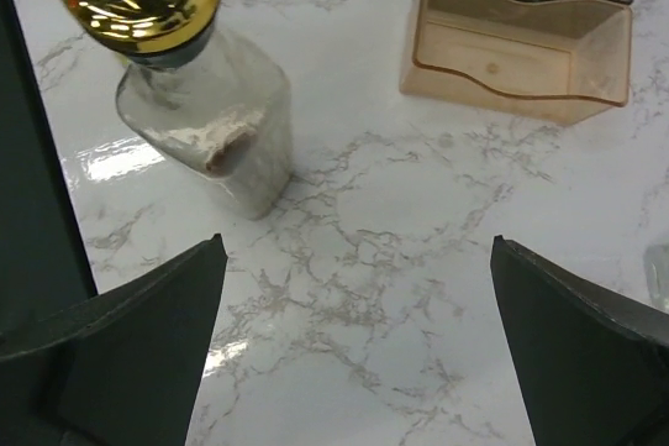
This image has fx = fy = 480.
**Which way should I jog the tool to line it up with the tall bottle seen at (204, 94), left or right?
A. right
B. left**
B.

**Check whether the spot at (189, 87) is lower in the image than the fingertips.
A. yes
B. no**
B.

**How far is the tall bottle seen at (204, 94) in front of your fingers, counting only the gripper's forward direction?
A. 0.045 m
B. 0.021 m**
A.

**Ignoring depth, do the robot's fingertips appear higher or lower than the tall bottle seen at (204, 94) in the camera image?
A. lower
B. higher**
A.

